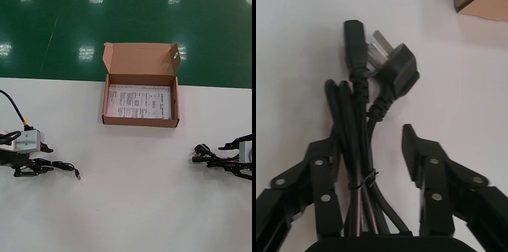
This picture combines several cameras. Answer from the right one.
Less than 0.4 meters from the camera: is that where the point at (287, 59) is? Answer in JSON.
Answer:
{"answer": true}
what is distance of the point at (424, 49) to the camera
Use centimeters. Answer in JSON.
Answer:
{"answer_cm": 20.9}
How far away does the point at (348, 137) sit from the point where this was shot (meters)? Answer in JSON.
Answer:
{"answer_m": 0.148}
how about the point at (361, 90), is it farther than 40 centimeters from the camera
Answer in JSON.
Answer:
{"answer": false}
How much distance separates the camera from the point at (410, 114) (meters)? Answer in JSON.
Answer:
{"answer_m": 0.196}
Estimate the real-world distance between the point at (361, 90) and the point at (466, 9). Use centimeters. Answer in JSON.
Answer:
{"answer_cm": 14.3}
